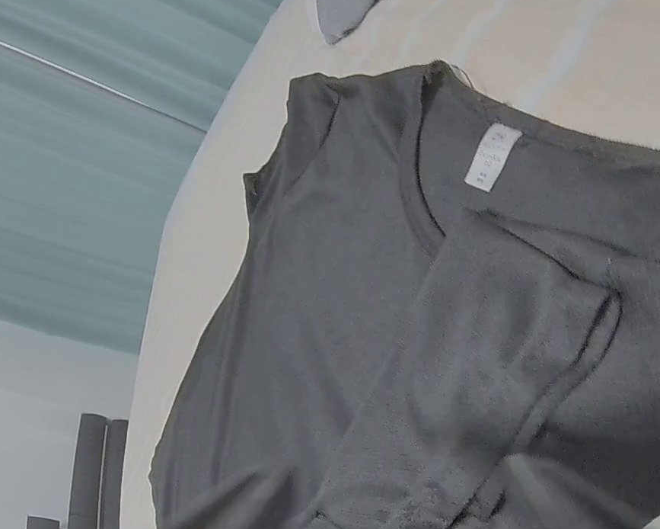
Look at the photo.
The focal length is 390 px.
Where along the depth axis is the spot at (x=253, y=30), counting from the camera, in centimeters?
It's 142.7 cm away.
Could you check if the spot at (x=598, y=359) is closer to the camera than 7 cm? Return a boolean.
False
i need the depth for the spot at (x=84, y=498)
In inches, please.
It's roughly 67.3 in from the lens.
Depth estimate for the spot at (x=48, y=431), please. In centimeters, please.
The depth is 193.6 cm.
